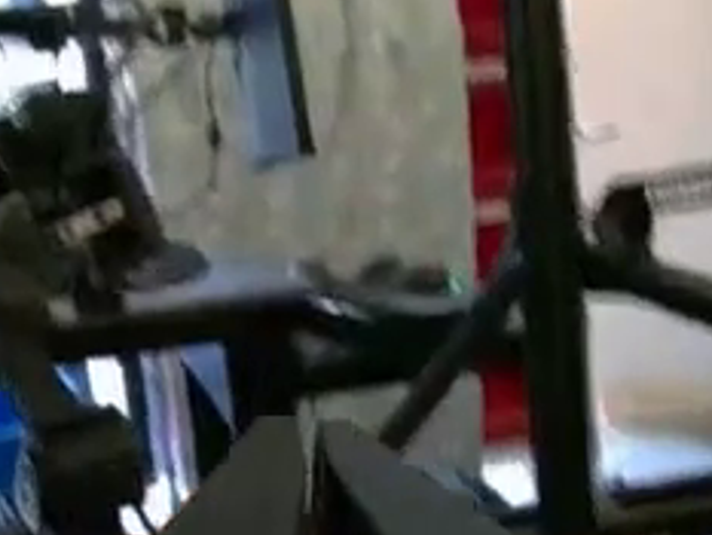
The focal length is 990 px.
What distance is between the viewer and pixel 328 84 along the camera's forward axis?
2762 millimetres

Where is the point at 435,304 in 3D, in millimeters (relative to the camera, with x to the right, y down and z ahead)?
(94, 46, 1266)

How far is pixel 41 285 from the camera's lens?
503mm

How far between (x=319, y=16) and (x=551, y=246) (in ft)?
6.94

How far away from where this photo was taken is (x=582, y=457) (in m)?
0.77

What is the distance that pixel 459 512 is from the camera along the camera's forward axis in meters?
0.08

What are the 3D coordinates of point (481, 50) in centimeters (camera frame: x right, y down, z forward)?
(33.6, -60.4, 284.9)

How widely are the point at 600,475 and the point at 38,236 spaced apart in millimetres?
517

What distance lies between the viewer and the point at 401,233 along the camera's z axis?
9.308 ft

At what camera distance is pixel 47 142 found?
0.59m

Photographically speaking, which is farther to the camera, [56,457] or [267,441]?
[56,457]

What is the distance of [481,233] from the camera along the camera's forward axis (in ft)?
9.41

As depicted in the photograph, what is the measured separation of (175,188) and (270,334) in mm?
1414

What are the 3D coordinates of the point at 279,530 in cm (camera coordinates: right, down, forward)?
(-0.6, 2.0, 7.5)

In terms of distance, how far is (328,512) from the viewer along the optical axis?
89 mm

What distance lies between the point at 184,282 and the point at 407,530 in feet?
3.86

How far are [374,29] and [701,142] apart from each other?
113.9cm

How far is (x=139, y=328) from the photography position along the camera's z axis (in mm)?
1104

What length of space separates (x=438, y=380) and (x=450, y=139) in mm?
2166
